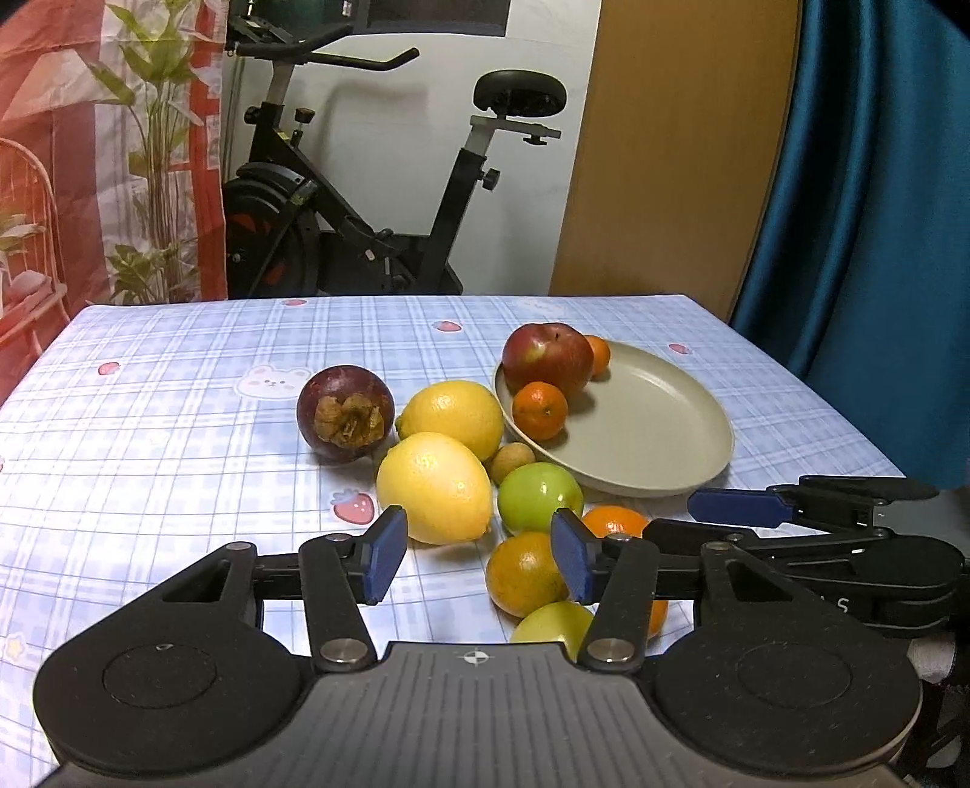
(1) Could the gripper sweep through the whole right half of the photo and hit the part of the beige plate at (644, 430)?
Solution: yes
(2) A card covers exactly one half of the image, right or left. Which half must it be if the part of the beige plate at (644, 430) is hidden?
Solution: right
